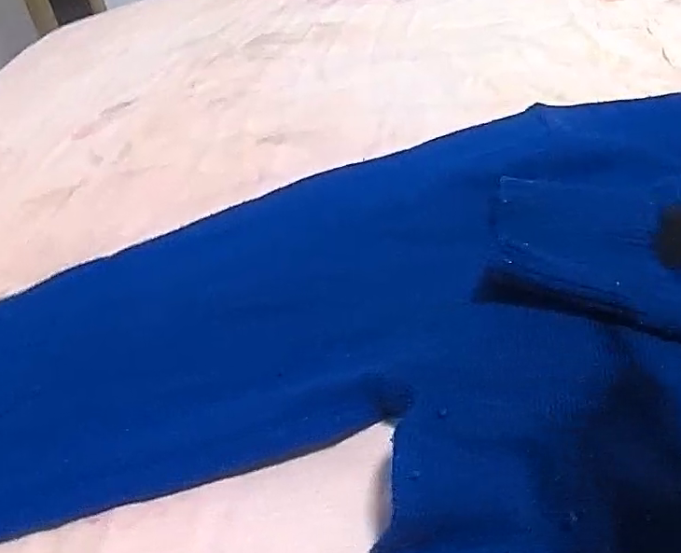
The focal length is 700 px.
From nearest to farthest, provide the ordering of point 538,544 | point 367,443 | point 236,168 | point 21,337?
point 538,544 → point 367,443 → point 21,337 → point 236,168

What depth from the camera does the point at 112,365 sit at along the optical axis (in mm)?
236

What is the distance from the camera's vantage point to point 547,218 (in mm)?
242

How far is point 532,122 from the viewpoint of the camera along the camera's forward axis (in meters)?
0.30

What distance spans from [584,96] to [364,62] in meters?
0.14

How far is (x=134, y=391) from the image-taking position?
22.6 centimetres

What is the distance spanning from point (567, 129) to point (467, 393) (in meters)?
0.15

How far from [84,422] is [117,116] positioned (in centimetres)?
28.3

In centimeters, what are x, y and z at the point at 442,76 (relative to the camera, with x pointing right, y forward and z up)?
(5.9, 39.8, 11.8)

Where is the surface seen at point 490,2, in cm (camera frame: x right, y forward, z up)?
(11.1, 49.8, 21.2)

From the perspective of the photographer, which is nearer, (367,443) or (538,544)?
(538,544)

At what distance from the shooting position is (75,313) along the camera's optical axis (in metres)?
0.26

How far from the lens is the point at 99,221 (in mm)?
339

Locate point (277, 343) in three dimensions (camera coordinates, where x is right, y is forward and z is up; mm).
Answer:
(-21, 228, -22)

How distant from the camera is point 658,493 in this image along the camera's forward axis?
0.484 feet

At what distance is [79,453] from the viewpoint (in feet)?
0.69

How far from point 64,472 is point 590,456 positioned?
0.16 m

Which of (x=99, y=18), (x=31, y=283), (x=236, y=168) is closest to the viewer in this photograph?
(x=31, y=283)

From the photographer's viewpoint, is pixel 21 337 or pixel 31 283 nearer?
pixel 21 337

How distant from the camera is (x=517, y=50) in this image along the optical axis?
0.41 m

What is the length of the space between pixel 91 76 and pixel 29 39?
42.31 inches

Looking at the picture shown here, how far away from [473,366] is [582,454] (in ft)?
0.15

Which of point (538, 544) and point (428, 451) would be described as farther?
point (428, 451)
